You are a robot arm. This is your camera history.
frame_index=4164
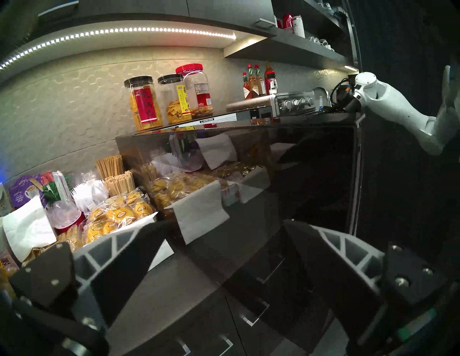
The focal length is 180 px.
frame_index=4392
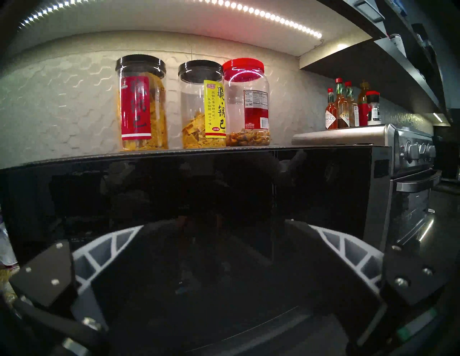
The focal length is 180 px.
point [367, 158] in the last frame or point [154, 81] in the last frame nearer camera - point [367, 158] in the last frame
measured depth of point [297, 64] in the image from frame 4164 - 1.433 meters
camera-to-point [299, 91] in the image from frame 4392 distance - 0.652 meters
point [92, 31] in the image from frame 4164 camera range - 0.382 meters
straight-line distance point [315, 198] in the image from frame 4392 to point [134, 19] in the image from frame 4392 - 0.578 meters
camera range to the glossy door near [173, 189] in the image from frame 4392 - 0.129 meters
